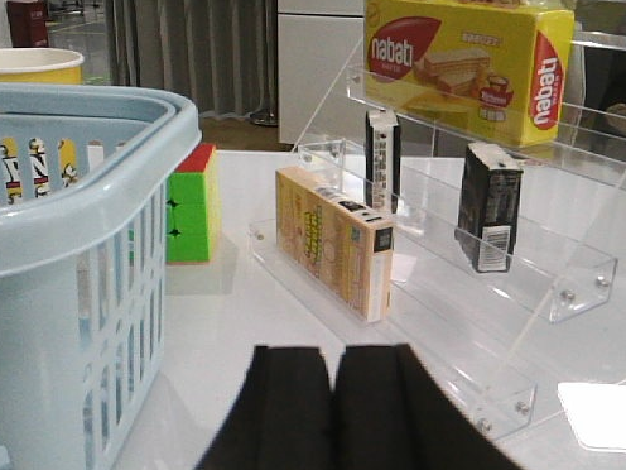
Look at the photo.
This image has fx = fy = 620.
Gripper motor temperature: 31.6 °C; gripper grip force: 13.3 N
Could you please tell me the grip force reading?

The grip force reading is 13.3 N.

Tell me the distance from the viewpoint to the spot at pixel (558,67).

427 mm

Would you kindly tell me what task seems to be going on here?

Possibly picking or placing packaged items

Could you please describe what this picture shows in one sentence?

A dark gripper points towards a white table holding a clear tiered rack with small boxes and a yellow Nabati wafer box, with a light blue plastic basket and a colourful cube to the left.

